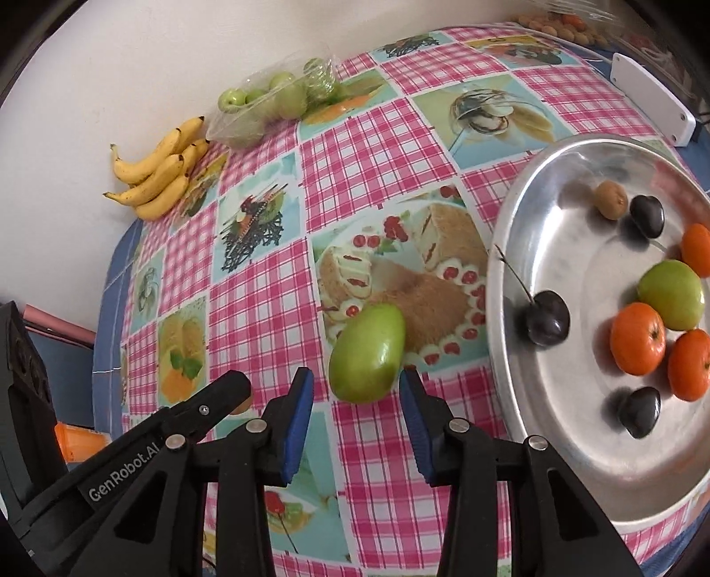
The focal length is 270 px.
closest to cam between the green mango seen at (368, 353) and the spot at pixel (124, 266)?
the green mango seen at (368, 353)
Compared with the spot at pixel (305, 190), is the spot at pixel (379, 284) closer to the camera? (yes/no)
yes
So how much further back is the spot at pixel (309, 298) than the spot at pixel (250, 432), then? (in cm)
11.9 cm
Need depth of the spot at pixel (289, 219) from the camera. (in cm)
22.4 cm
